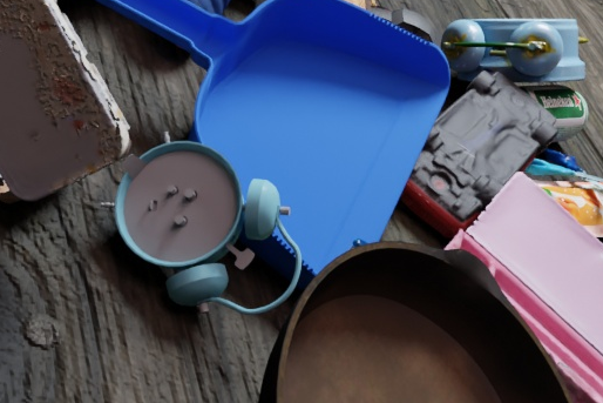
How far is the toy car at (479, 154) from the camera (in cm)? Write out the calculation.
Edges: (412, 211), (530, 93)
True size: about 13.4 cm
Size in the image = sqrt((530 - 412)^2 + (211 - 93)^2) = 167 px
Focal length: about 1080 px
Depth = focal length * true size / size in the image = 1080 * 13.4 / 167 = 86.7 cm
